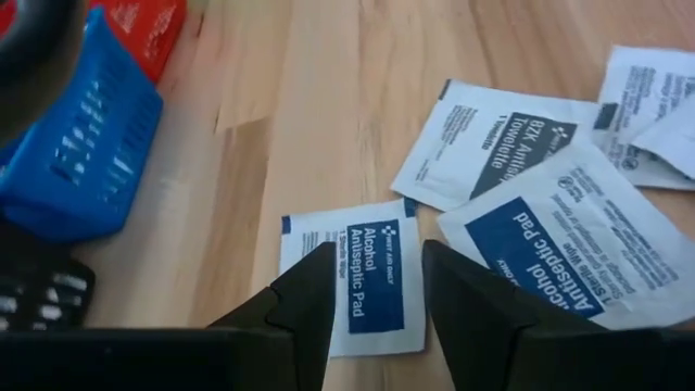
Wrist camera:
From the wrist cam's point of view, where is the blue bin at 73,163 relative to the gripper's aim, horizontally and vertically? left by 0.148 m and up by 0.013 m
What forward advance puts the fingertips level with the blue bin? 0.072 m
How far should the end effector advance along its axis to be level with the white wipe packet at 373,229? 0.030 m
